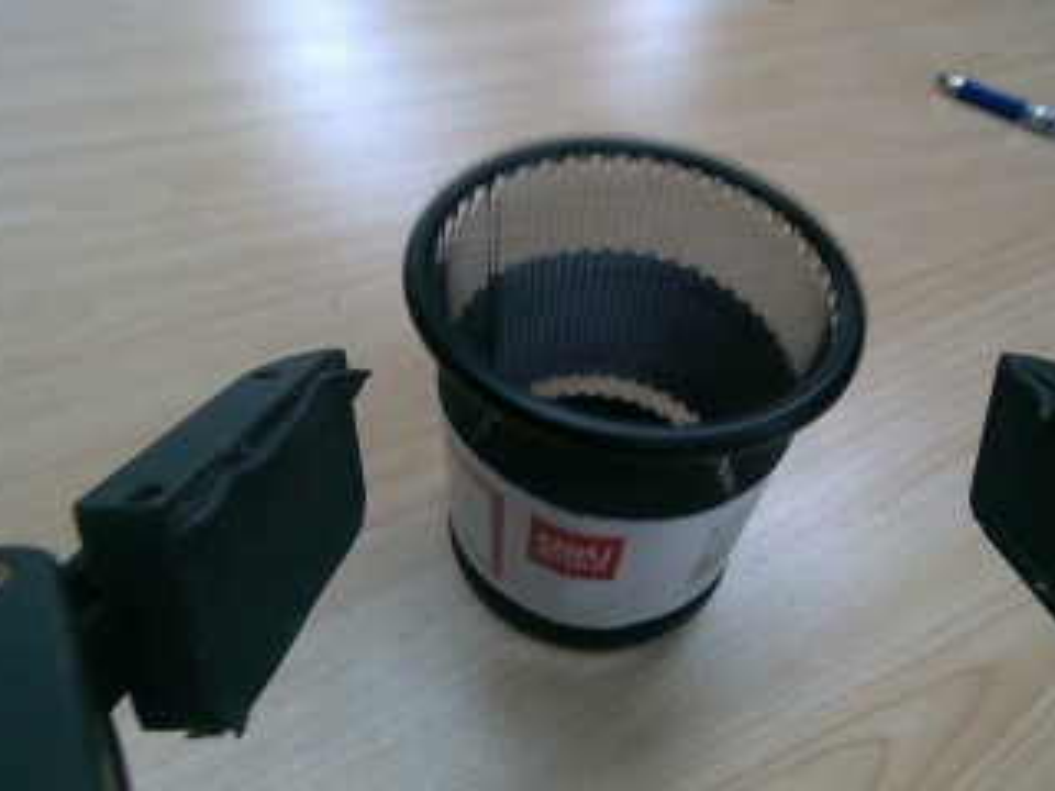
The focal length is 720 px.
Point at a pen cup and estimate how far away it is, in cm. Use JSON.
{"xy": [634, 294], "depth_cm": 18.8}
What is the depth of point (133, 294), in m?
0.249
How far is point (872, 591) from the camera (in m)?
0.213
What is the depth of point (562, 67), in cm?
39.0
